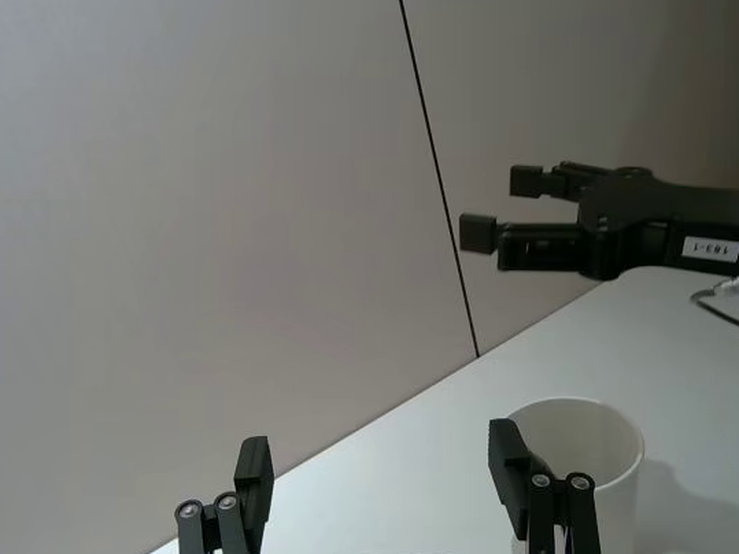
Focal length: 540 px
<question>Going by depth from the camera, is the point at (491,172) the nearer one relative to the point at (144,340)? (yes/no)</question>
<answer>No</answer>
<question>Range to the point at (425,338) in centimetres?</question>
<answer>59.8 centimetres</answer>
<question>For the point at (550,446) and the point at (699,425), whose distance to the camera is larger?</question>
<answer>The point at (699,425)</answer>
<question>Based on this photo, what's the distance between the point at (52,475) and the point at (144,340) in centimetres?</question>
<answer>12.7 centimetres</answer>
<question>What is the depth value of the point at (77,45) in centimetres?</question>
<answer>37.9 centimetres</answer>
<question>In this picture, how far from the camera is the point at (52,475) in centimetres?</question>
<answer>42.7 centimetres</answer>
